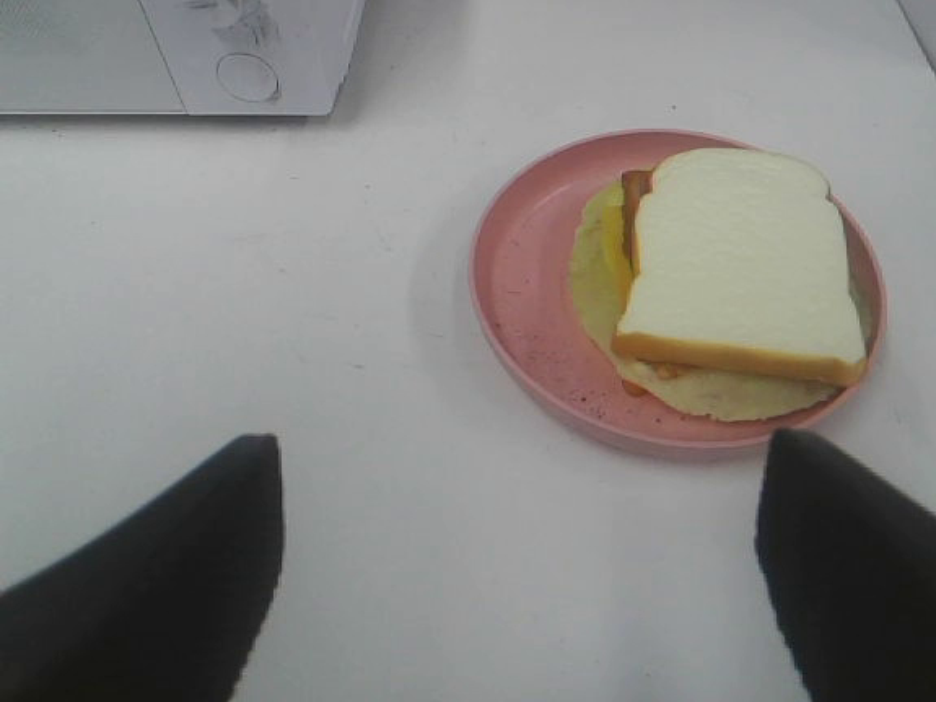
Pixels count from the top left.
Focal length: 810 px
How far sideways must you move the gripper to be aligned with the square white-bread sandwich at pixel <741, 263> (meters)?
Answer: Probably 0.112m to the right.
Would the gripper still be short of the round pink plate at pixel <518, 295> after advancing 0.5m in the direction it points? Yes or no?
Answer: No
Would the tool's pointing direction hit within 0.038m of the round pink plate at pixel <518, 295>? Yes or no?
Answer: No
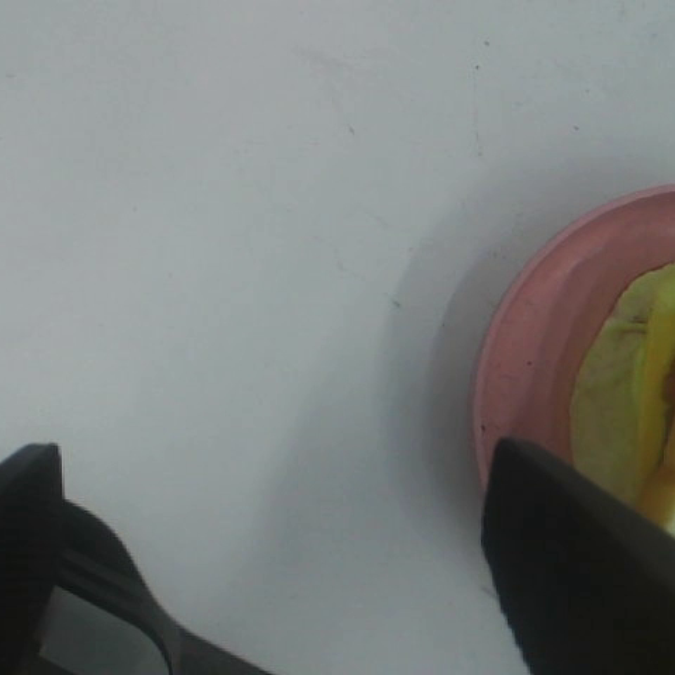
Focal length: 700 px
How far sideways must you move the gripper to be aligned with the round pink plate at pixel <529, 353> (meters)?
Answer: Probably 0.115m to the right.
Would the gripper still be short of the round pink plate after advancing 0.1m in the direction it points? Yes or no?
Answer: Yes
